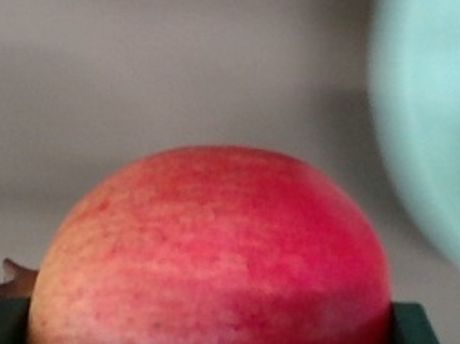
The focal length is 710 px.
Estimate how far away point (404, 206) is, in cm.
28.1
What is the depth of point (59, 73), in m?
0.243
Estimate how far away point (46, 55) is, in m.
0.241
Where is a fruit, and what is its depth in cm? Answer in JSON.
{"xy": [208, 323], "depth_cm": 12.4}
